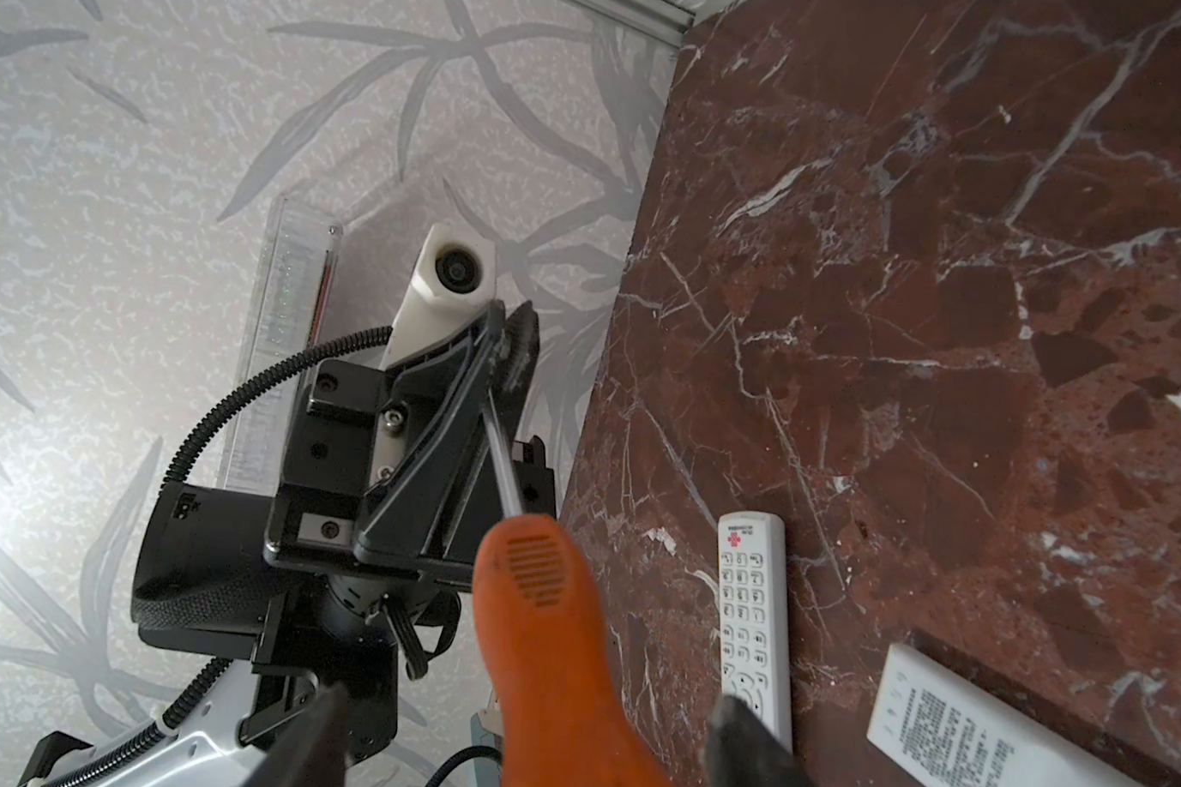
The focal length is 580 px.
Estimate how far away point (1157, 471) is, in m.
0.222
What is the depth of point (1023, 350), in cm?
27.3
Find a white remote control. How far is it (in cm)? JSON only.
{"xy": [748, 531], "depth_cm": 38.8}
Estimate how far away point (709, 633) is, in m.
0.440
